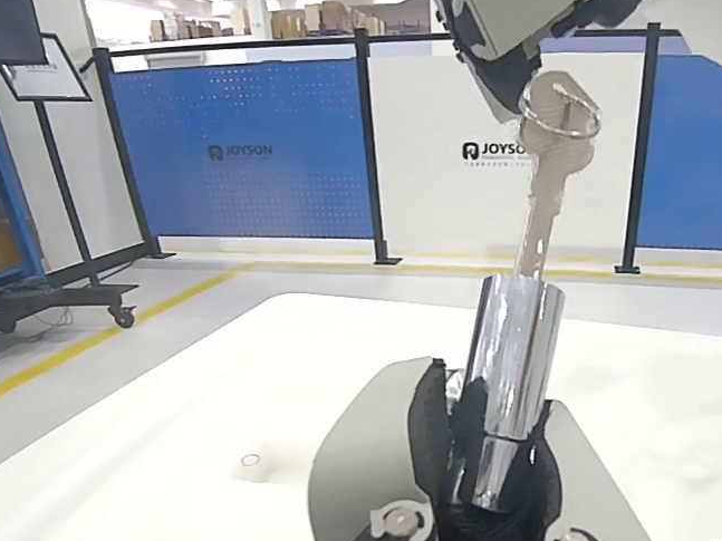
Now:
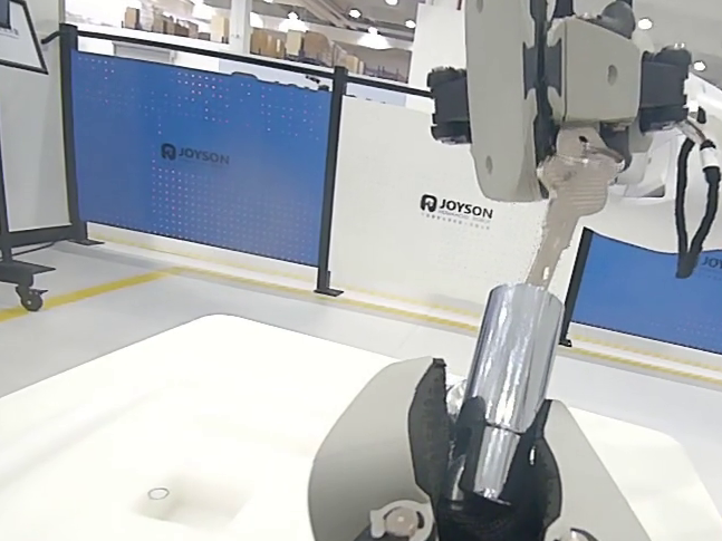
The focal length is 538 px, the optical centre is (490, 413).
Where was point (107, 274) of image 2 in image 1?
[185, 282]
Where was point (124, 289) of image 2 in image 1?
[202, 293]
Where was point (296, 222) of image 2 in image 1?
[345, 198]
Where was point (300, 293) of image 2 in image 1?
[362, 268]
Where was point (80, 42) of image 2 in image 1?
[115, 63]
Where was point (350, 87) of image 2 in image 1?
[374, 48]
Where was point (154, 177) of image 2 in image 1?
[208, 182]
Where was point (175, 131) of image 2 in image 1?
[218, 131]
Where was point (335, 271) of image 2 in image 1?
[390, 239]
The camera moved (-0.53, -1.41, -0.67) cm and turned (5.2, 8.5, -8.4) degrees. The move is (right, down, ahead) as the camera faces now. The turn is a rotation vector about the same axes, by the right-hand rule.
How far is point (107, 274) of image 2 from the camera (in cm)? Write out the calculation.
In image 1: (185, 282)
Lens distortion: too large to triangulate
Depth ≈ 270.9 cm
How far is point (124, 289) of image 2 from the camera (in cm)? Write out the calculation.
In image 1: (202, 293)
Lens distortion: too large to triangulate
Depth ≈ 254.7 cm
